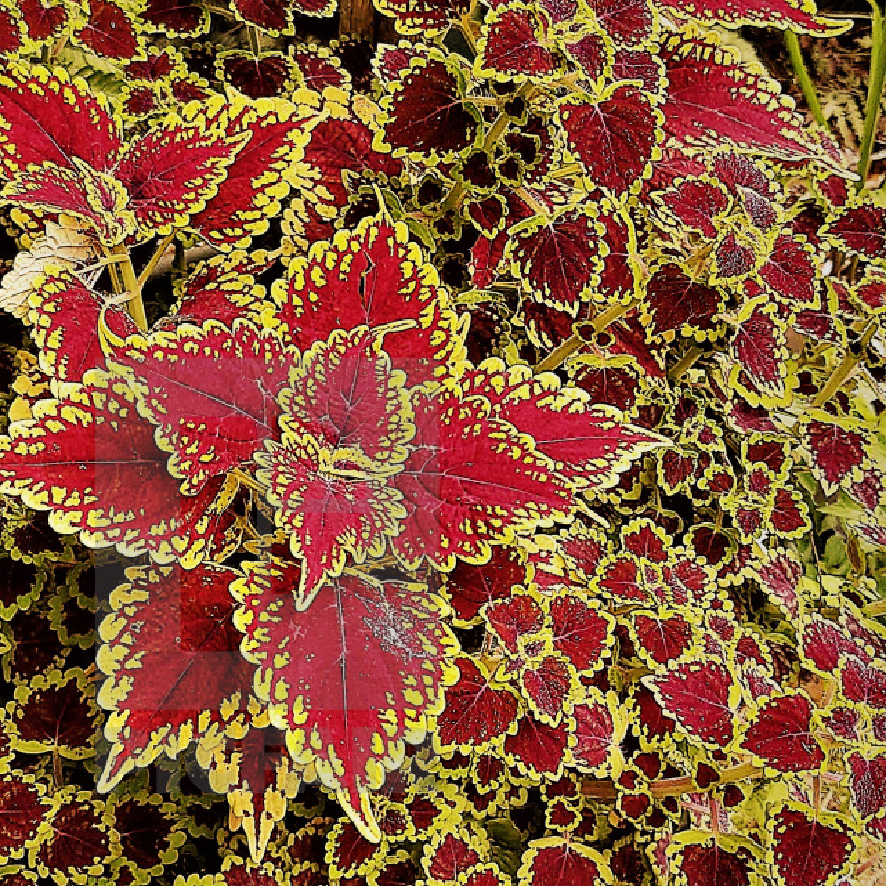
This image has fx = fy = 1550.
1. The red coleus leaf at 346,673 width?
My estimate is 2.7 inches.
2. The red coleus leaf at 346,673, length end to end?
Roughly 3.9 inches at its longest.
